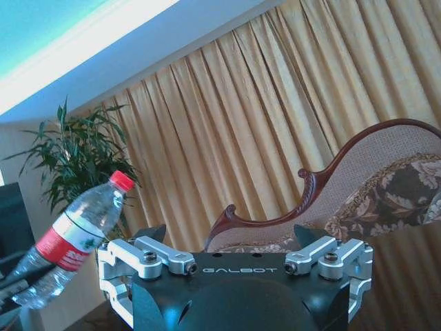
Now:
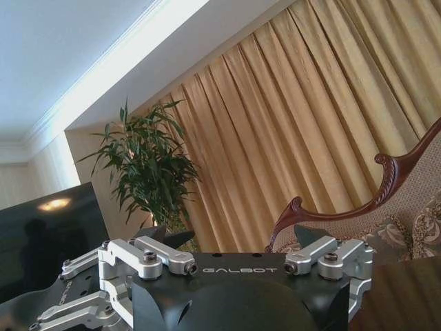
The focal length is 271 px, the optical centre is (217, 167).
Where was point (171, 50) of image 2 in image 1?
[118, 55]
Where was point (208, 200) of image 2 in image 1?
[147, 206]
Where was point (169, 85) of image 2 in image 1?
[114, 88]
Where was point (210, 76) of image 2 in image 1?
[156, 84]
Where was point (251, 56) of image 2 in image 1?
[197, 69]
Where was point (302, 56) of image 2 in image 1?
[243, 76]
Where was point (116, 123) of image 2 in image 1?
[53, 121]
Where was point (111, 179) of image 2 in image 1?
[43, 180]
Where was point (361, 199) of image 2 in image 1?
[288, 208]
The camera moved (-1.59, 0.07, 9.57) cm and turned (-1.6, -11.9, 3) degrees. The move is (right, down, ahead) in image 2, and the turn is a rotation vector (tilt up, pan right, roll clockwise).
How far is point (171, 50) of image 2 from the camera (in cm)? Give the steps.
Match in image 1: (118, 55)
Lens distortion: small
Without the rotation = (118, 55) rotated by (1.6, 11.9, -3) degrees = (172, 56)
Disparity in y = 56 - 50 = 6 px, too small to triangulate
Depth by eye ~ 209.3 cm
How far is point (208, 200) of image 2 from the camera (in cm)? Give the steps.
Match in image 1: (147, 206)
Lens distortion: small
Without the rotation = (147, 206) rotated by (1.6, 11.9, -3) degrees = (207, 199)
Disparity in x = 207 - 208 = -1 px, too small to triangulate
Depth by eye ~ 273.5 cm
